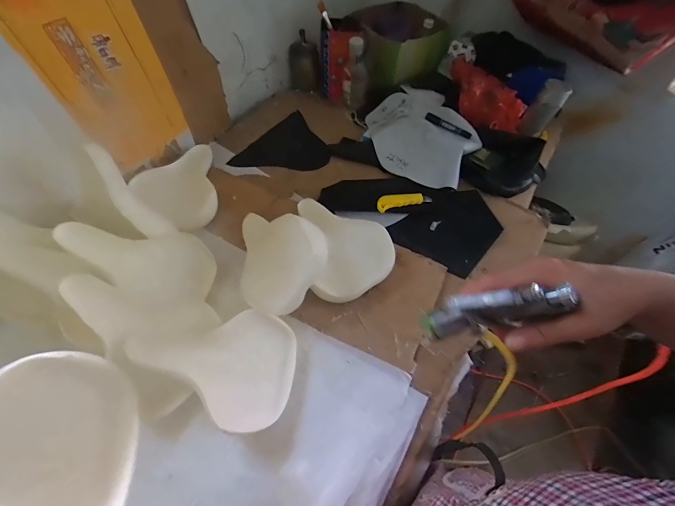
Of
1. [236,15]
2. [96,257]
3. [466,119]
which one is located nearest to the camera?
[96,257]

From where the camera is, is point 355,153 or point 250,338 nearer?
point 250,338

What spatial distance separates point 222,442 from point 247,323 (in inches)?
7.37

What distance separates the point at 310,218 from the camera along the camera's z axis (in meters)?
0.72

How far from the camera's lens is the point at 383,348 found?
0.63 meters

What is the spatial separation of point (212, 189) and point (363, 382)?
0.52m

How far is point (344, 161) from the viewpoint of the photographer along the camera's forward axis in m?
0.89

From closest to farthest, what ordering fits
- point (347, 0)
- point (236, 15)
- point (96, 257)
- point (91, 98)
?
point (96, 257), point (91, 98), point (236, 15), point (347, 0)

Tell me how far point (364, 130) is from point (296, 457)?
2.602ft

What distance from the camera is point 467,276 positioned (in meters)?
0.72

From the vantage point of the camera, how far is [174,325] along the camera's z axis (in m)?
0.55

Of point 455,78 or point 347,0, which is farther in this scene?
point 347,0

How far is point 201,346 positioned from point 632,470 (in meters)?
1.56

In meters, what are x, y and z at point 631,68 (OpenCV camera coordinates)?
(0.758, -0.476, 0.837)

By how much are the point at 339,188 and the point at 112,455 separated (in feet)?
1.97

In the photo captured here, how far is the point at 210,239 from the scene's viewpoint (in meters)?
0.73

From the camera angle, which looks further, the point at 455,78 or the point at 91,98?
the point at 455,78

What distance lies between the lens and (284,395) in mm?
556

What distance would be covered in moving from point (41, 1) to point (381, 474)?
908 millimetres

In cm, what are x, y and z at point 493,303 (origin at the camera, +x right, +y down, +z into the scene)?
(12.3, 3.9, 26.0)

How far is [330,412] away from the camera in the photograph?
572mm

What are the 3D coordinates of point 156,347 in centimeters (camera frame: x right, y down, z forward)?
(-27.9, 14.6, 52.4)

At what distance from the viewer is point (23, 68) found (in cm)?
54.4
